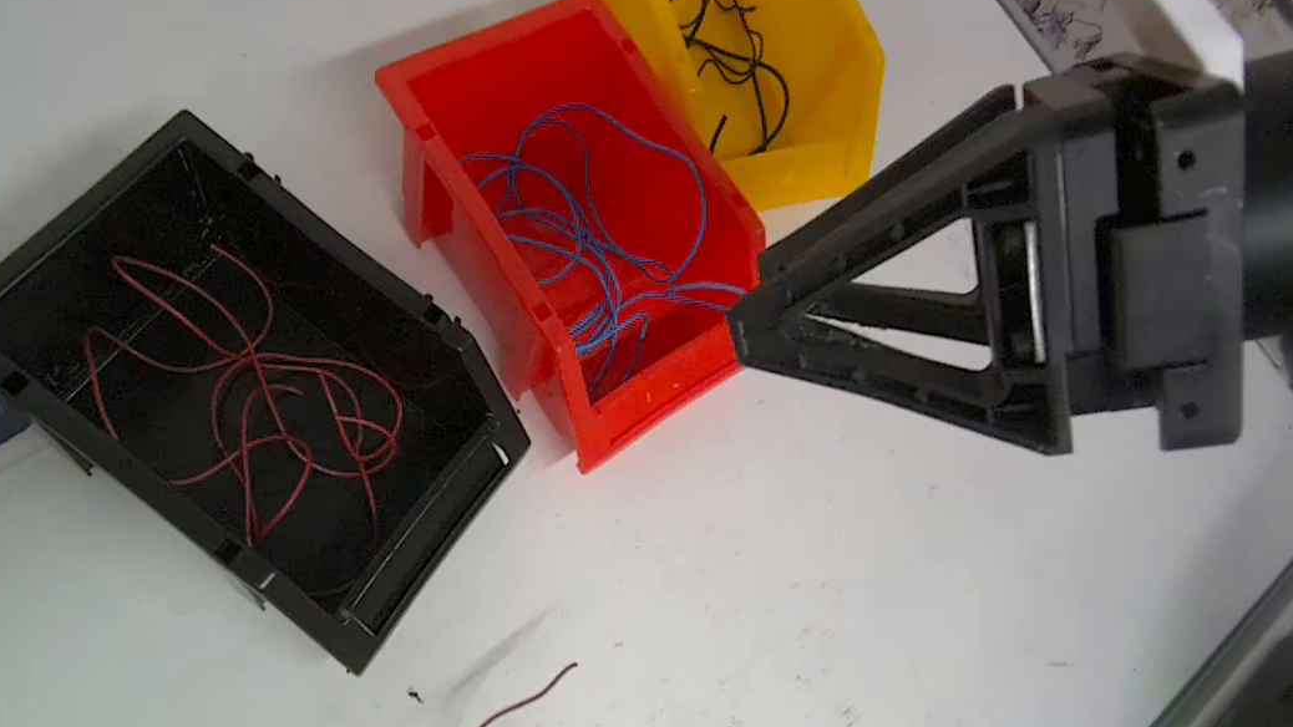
1. With the black bin near (359, 512) as reference, answer right or left: where is the yellow bin near (824, 50) in the image?
right
2. To land on the black bin near (359, 512), should the yellow bin near (824, 50) move up or down on screen?
down
3. is the black bin near (359, 512) more than 3 inches across
Answer yes or no.
Yes
